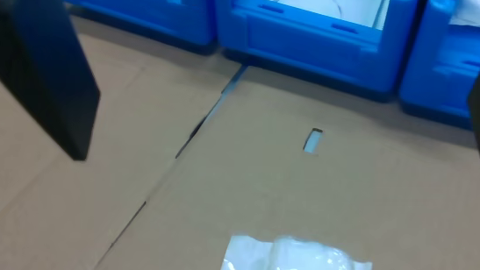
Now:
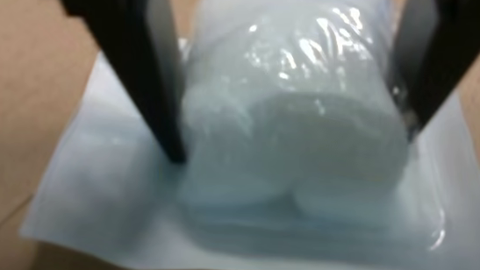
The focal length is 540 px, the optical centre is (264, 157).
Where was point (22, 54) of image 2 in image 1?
[174, 262]
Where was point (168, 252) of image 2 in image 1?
out of view
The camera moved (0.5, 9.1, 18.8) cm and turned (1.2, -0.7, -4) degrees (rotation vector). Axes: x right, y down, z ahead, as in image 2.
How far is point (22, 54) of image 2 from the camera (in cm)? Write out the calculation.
Same point in image 1: (174, 262)
Lens distortion: small
Corrected for the turn = (174, 262) rotated by (-1.2, 0.7, 4) degrees = (173, 267)
Parallax in y = 267 − 54 = 213 px
Pixels from centre = 267 − 157 = 110 px
Depth = (focal length × move down − pixels from centre × move ahead) / parallax = (540 × 9.1 − 110 × 18.8) / 213 = (4914 − 2068) / 213 = 2846 / 213 = 13.4 cm
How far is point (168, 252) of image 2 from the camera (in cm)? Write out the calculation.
Same point in image 1: out of view, so can't triangulate
Estimated depth ≈ 9.6 cm
